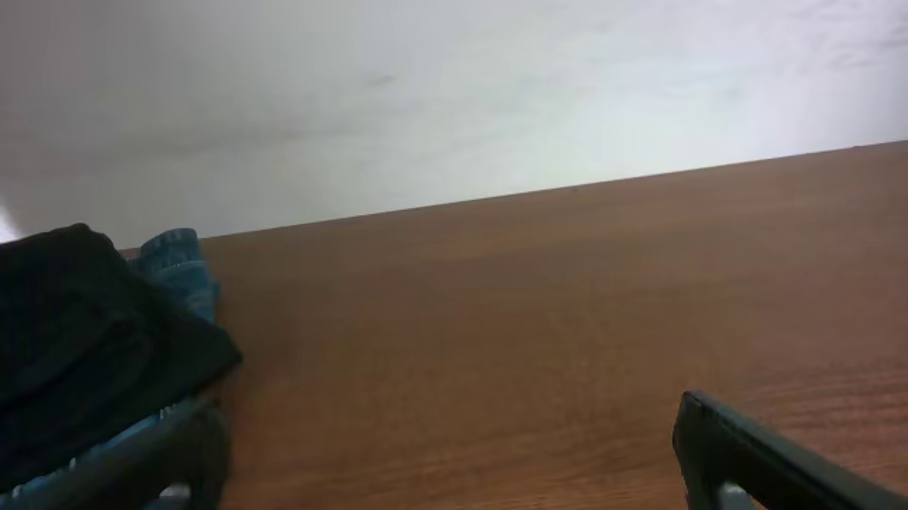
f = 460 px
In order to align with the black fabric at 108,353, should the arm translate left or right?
left
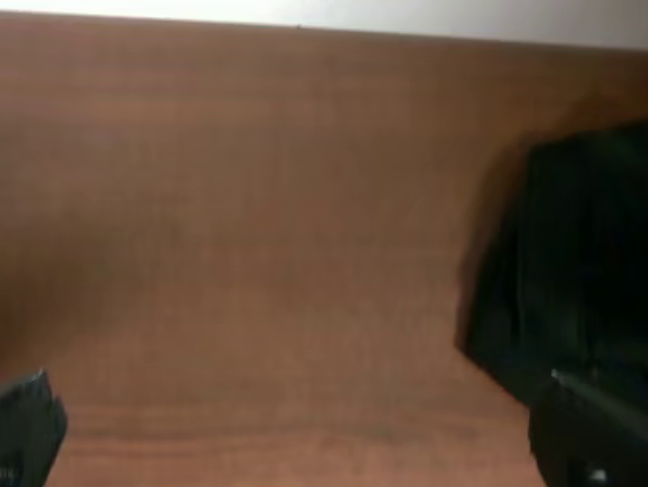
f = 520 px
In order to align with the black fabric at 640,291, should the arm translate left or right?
right
